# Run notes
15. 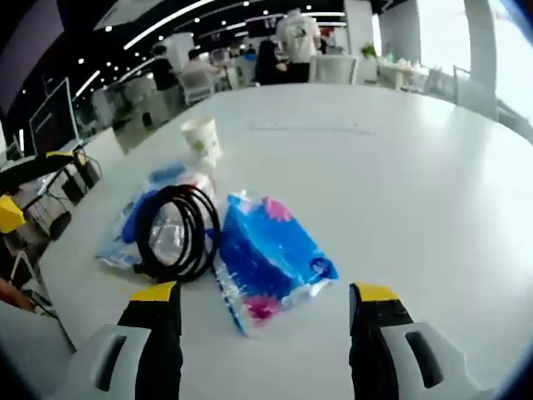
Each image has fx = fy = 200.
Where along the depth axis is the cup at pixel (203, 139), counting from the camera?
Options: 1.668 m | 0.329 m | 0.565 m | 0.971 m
0.329 m

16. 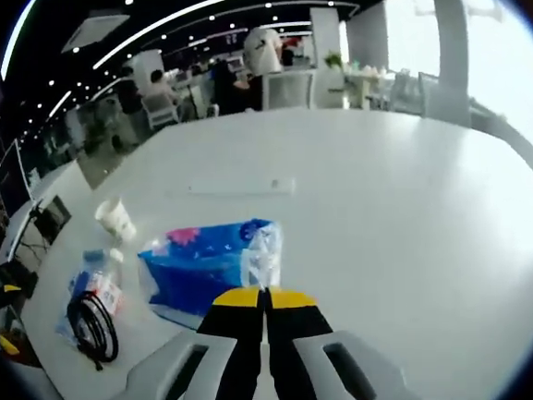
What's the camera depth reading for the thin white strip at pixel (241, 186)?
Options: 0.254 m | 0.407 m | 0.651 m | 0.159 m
0.407 m

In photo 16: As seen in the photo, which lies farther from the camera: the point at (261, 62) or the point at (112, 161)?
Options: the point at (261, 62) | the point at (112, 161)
the point at (112, 161)

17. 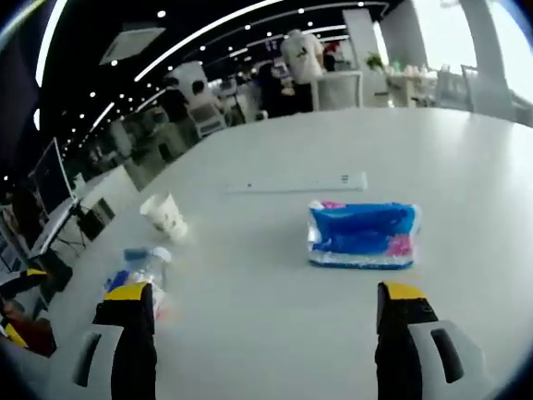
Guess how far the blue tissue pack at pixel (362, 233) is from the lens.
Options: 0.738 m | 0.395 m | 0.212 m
0.212 m

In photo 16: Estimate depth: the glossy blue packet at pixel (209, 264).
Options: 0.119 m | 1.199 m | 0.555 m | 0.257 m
0.119 m

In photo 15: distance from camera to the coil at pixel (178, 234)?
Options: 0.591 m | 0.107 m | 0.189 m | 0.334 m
0.189 m

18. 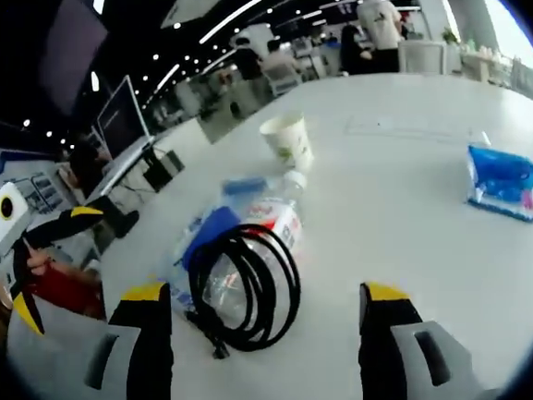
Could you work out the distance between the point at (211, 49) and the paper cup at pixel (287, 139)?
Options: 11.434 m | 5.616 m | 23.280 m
5.616 m

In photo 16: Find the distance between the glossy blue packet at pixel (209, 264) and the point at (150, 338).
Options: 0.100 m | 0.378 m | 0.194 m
0.194 m

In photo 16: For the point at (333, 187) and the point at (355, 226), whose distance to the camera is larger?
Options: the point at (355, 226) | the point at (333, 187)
the point at (333, 187)

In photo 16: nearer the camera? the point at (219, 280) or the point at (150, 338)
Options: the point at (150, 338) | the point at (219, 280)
the point at (219, 280)

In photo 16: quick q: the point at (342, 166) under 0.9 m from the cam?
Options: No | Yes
Yes

